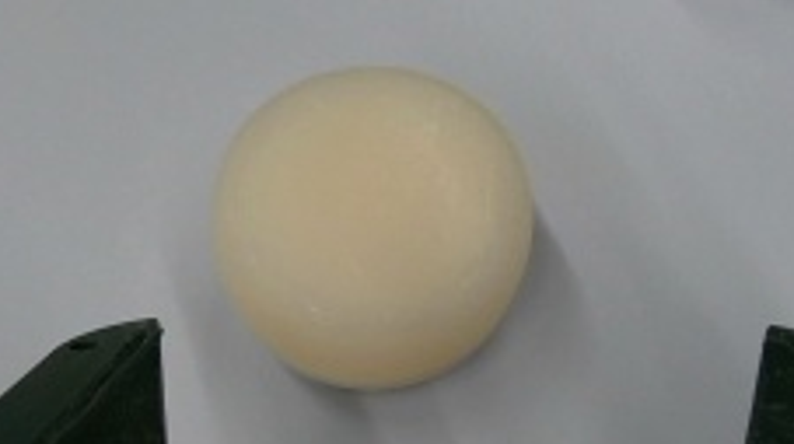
By my estimate, the white table sheet near (722, 148) is 191 millimetres from the camera.
Width-wise, the round cream soap bar near (376, 228) comes in at 63 millimetres.
